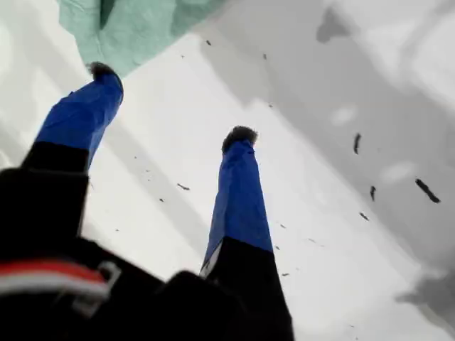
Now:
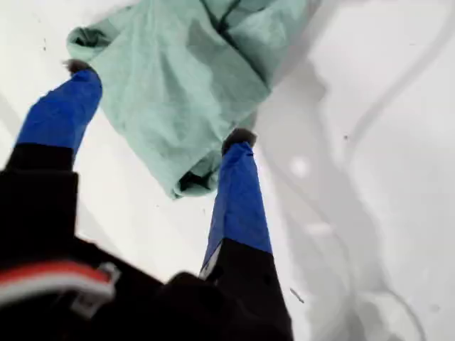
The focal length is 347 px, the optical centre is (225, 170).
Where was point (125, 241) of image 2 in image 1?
[135, 136]
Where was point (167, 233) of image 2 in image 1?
[193, 122]
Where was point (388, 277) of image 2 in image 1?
out of view
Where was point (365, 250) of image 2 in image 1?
out of view
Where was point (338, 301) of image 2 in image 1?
out of view
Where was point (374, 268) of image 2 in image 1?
out of view
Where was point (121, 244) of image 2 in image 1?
[130, 139]
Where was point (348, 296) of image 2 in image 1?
out of view
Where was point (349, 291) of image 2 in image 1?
out of view
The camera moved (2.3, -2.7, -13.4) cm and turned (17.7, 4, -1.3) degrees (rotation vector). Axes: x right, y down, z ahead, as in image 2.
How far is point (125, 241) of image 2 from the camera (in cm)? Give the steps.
In image 1: (135, 136)
Lens distortion: small
Corrected for the turn = (135, 136) rotated by (-17.7, -4, 1.3) degrees = (106, 242)
Disparity in x = 106 − 125 = -19 px
Pixels from centre = 106 − 225 = -119 px
Depth = (focal length × move right − pixels from centre × move ahead) / disparity = (347 × 2.3 − (-119) × (-13.4)) / (-19) = (798.1 − 1594.6) / (-19) = -796.5 / (-19) = 41.9 cm
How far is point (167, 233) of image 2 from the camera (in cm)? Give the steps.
In image 1: (193, 122)
Lens distortion: small
Corrected for the turn = (193, 122) rotated by (-17.7, -4, 1.3) degrees = (168, 229)
Disparity in y = 229 − 233 = -4 px, too small to triangulate
Depth by eye ≈ 38.2 cm
